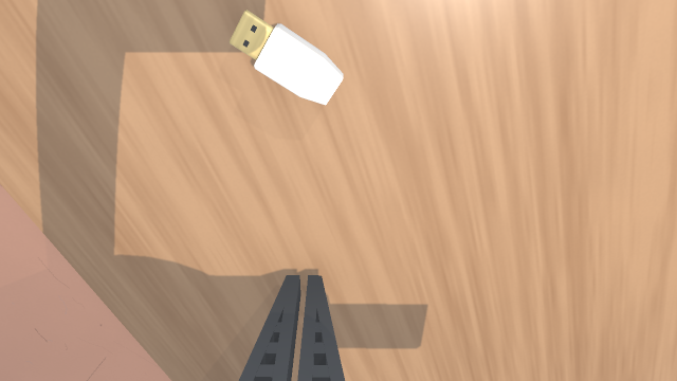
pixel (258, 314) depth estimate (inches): 5.5
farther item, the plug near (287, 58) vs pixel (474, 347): pixel (474, 347)
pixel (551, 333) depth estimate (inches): 5.7
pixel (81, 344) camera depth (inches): 5.9
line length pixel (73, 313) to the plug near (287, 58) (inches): 4.8
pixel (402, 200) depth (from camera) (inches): 4.6
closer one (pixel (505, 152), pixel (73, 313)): pixel (505, 152)
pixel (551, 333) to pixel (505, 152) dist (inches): 3.1
